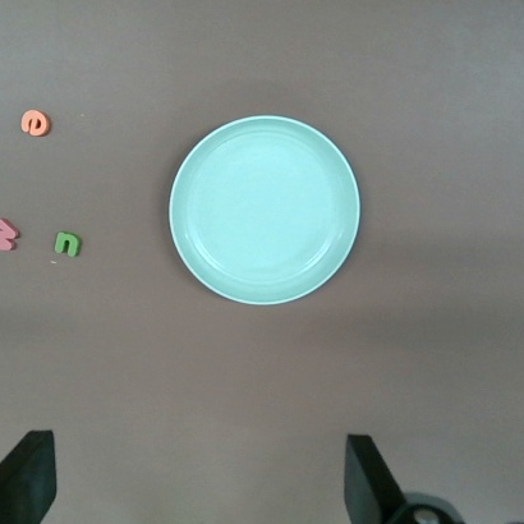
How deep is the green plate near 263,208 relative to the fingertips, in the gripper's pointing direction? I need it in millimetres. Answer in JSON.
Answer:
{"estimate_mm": 382}
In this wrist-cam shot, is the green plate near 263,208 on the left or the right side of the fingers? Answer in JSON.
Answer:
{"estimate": "right"}
